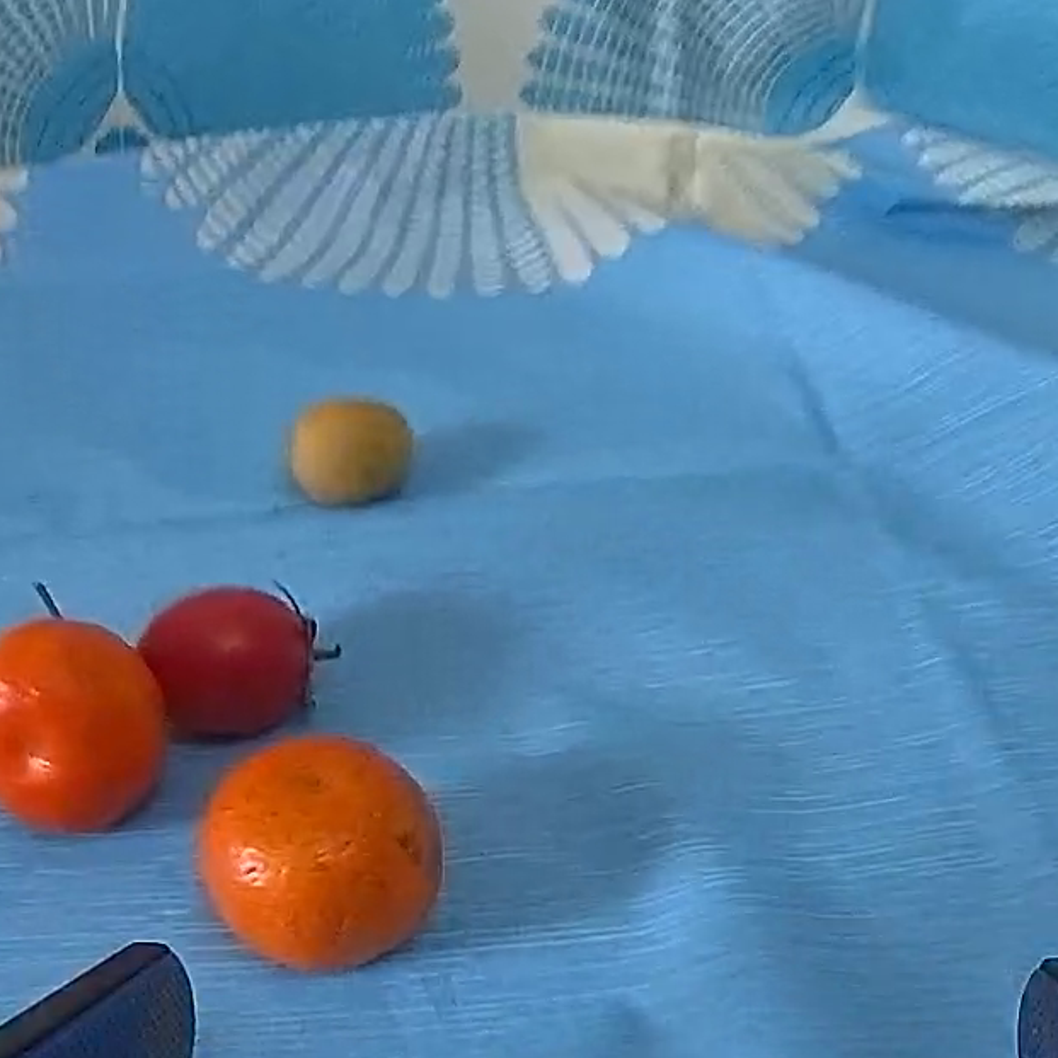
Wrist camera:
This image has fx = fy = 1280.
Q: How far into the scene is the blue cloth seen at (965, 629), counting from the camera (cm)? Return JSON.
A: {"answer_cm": 25.8}
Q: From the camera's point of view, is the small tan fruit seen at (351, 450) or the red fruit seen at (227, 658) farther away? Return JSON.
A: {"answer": "small tan fruit"}
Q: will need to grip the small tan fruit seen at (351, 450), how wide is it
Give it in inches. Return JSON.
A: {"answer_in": 1.1}
